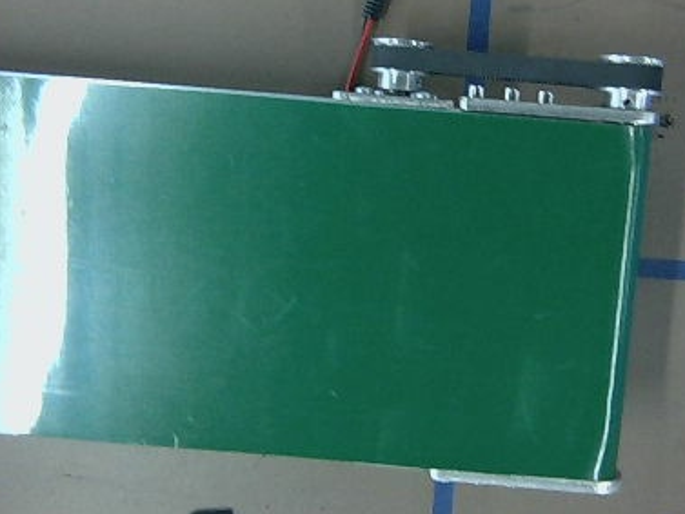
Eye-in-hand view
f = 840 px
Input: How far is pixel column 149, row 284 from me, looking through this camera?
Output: 0.358 metres
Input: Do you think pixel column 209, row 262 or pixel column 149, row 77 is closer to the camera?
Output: pixel column 209, row 262
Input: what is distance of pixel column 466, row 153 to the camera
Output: 0.335 metres
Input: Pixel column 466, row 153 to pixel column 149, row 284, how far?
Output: 0.141 metres
